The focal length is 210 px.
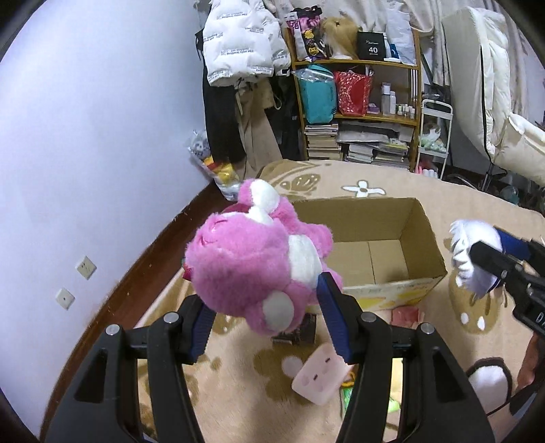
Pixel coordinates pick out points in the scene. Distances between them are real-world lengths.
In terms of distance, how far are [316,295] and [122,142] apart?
1069 millimetres

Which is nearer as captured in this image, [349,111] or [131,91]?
[131,91]

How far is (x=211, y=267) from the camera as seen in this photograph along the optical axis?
77mm

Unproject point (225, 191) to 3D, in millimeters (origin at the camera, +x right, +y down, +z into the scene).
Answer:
(-282, -200, 1308)

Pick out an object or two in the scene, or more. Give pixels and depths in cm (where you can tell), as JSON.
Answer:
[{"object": "purple wall", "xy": [85, 153]}, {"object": "open cardboard box", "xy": [371, 245], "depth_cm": 36.1}, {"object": "pink plush bear", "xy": [259, 262], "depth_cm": 8.2}, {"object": "cluttered bookshelf", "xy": [358, 112], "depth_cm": 95.3}, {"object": "small dark package", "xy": [300, 334], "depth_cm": 26.5}, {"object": "pink block plush", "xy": [320, 375], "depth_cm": 18.9}]

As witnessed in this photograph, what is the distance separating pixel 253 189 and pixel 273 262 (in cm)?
4.0

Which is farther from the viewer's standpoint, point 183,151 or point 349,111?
point 183,151

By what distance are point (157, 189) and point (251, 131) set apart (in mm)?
614

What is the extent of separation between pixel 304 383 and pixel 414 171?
124.6 centimetres

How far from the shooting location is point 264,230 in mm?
90

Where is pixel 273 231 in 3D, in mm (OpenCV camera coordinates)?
(2, 4, 94)

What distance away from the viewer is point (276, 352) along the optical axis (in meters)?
0.263

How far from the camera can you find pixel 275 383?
0.226 metres

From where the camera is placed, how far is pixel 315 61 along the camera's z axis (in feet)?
2.725

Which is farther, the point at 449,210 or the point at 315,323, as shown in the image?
the point at 449,210

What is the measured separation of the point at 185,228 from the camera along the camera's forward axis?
4.054ft

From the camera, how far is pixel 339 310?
0.082 metres

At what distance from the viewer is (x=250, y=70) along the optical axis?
2.238 feet
